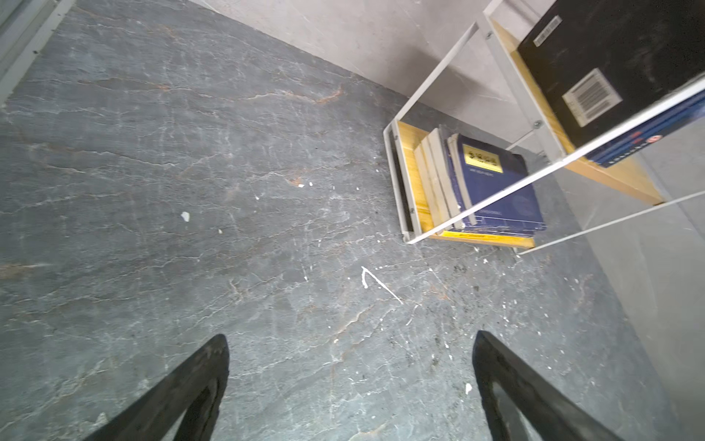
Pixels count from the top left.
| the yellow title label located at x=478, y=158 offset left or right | Right: 187 mm |
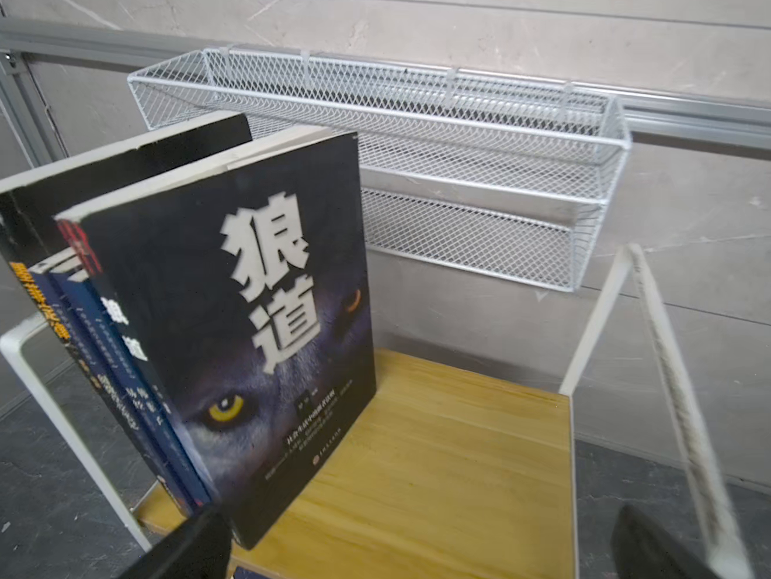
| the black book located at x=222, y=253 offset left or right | Left: 95 mm |
